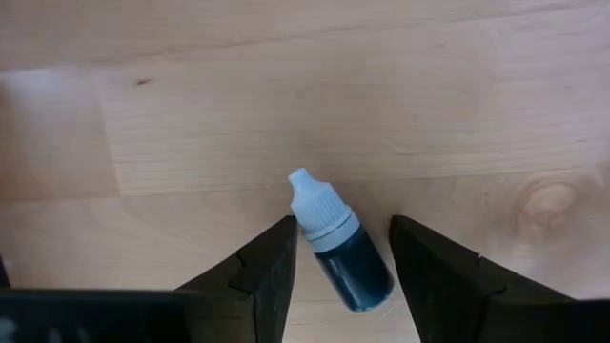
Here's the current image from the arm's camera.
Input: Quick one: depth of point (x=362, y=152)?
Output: 10.8 centimetres
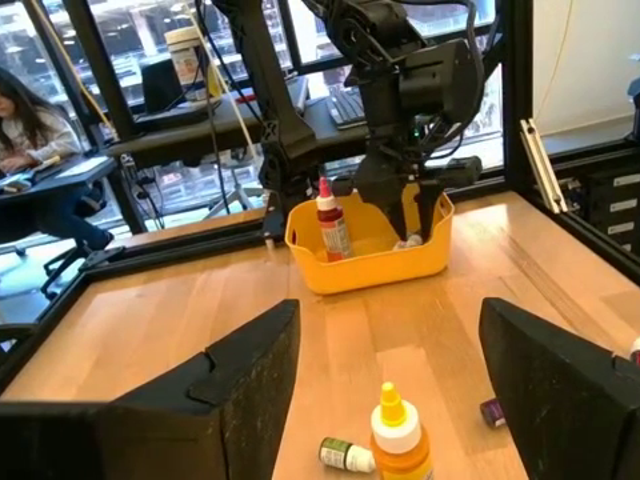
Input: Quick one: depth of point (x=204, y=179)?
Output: 326.7 centimetres
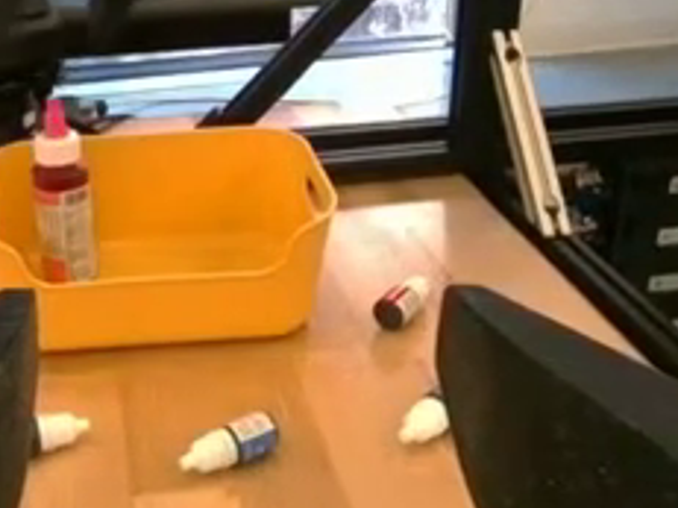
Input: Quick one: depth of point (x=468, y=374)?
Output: 10.5 centimetres
